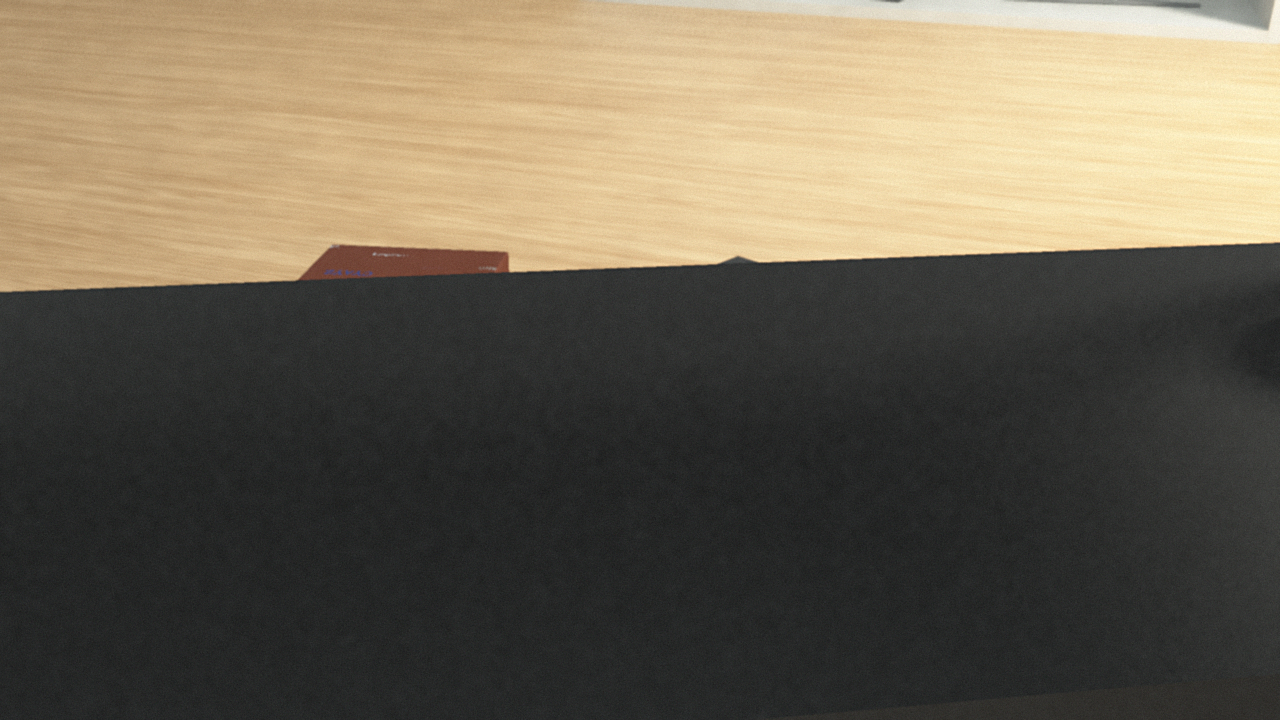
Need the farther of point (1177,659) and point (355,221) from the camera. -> point (355,221)
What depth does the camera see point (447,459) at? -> approx. 0.237 m
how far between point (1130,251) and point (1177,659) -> approx. 0.192 m
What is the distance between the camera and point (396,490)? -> approx. 0.226 m
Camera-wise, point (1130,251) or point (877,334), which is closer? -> point (877,334)
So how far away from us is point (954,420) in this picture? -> approx. 0.254 m
